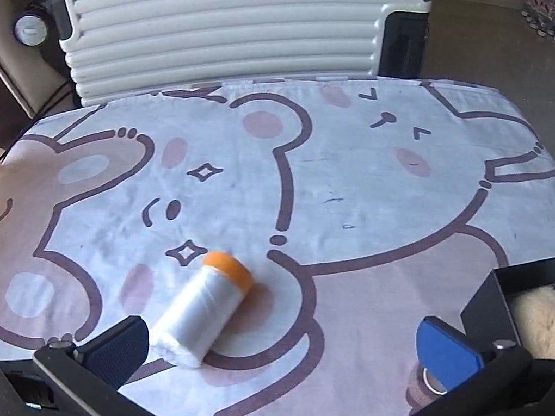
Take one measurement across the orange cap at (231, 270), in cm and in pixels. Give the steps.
Physical span ~ 4.2 cm
Endpoints: (207, 253), (252, 285)
Apparent span = sqrt((252 - 207)**2 + (285 - 253)**2) = 55 px
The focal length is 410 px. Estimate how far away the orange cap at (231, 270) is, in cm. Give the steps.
Depth = focal length * physical span / apparent span = 410 * 4.2 / 55 = 31.3 cm
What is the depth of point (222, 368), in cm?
29.0
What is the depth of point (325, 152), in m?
0.432
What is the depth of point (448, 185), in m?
0.399
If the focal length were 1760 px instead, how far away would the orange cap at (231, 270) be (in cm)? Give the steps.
Depth = focal length * physical span / apparent span = 1760 * 4.2 / 55 = 134.4 cm
